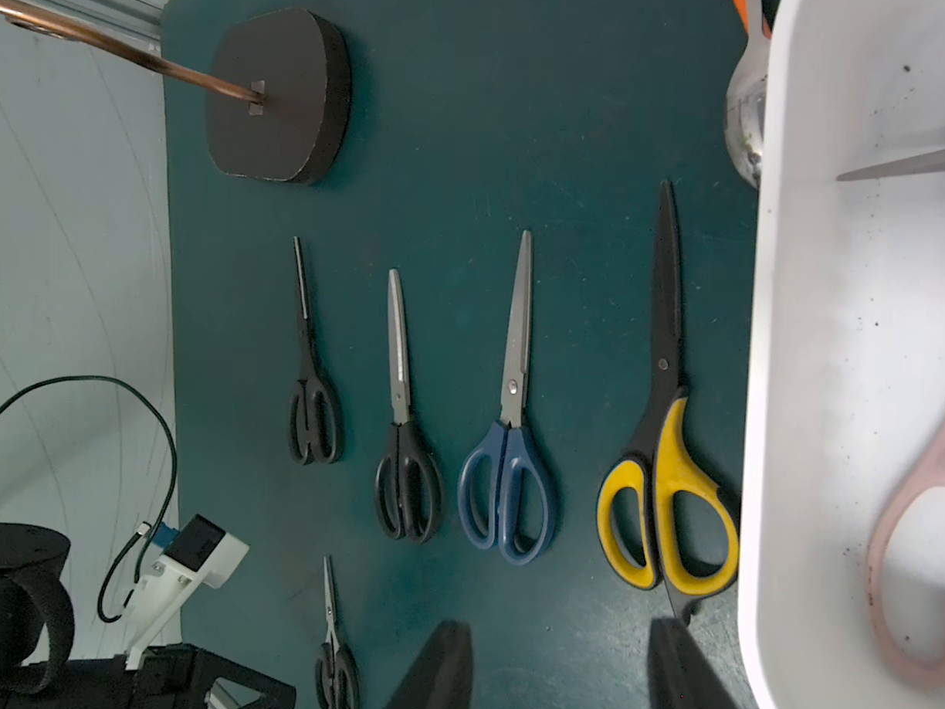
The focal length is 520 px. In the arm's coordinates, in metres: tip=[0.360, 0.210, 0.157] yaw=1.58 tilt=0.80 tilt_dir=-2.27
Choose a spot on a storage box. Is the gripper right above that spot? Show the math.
Storage box: at (821, 469)
Where the gripper would land: (775, 508)
Error right in the image ≈ 0.020 m
Error up in the image ≈ 0.020 m
Image right, in the arm's axes = (cos(yaw), sin(yaw)) = (cos(1.58), sin(1.58)) = (-0.009, 1.000)
Image up, in the arm's axes = (-sin(yaw), cos(yaw)) = (-1.000, -0.009)
Move = error right × image right + error up × image up = 0.020 × (-0.009, 1.000) + 0.020 × (-1.000, -0.009) = (-0.020, 0.020) m
Goal = tip + move = (0.360, 0.210) + (-0.020, 0.020) = (0.340, 0.230) m
Length of the move = √((-0.020)² + 0.020²) = 0.028 m
Lined up (within 0.02 m)? 0.028 ≥ 0.02, so no
